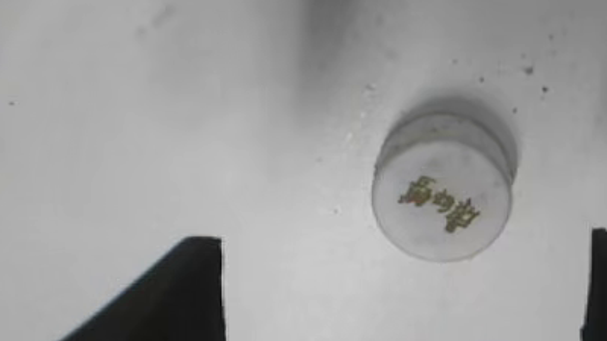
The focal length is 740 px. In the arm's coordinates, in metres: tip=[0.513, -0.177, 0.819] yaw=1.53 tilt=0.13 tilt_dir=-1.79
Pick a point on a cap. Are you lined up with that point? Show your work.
Cap: pixel (443, 194)
Spot straight below the gripper: (423, 200)
Gap right in the picture ≈ 0.004 m
Gap up in the picture ≈ 0.001 m
Picture right, in the arm's axes = (cos(yaw), sin(yaw)) = (cos(1.53), sin(1.53)) = (0.041, 0.999)
Picture up, in the arm's axes = (-sin(yaw), cos(yaw)) = (-0.999, 0.041)
Move = gap right × picture right + gap up × picture up = 0.004 × (0.041, 0.999) + 0.001 × (-0.999, 0.041) = (-0.001, 0.004) m
New position = tip + move = (0.513, -0.177) + (-0.001, 0.004) = (0.512, -0.173) m
Length of the move = √((-0.001)² + 0.004²) = 0.004 m
Lined up (within 0.02 m)? 0.004 < 0.02, so yes
